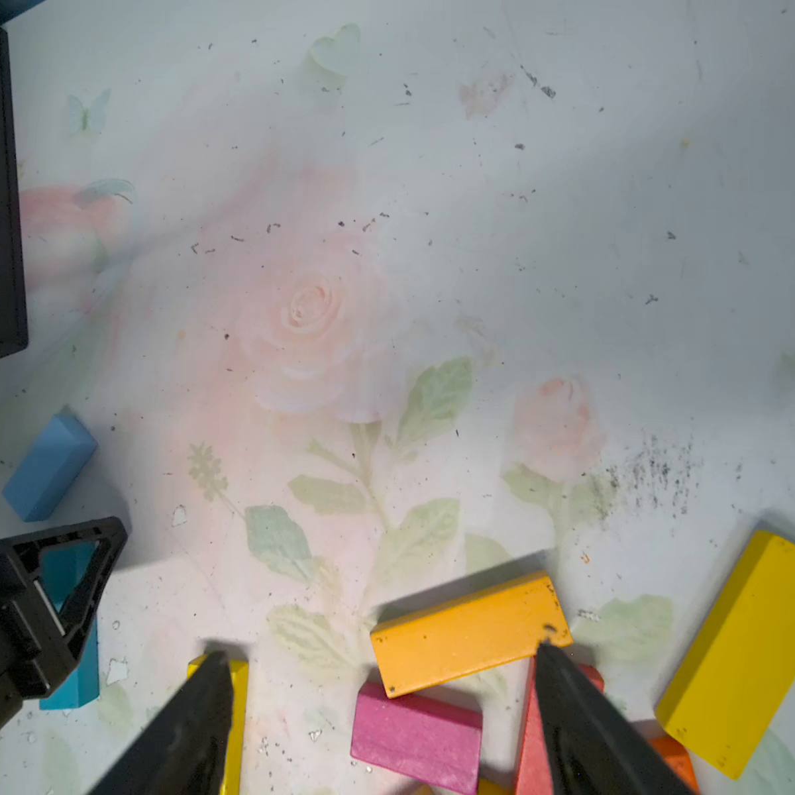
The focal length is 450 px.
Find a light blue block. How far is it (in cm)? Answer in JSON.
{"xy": [63, 448], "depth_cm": 28.2}
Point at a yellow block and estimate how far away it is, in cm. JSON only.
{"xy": [784, 589], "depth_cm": 18.1}
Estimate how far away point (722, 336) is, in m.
0.211
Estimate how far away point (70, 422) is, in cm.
29.2
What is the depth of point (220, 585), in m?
0.256
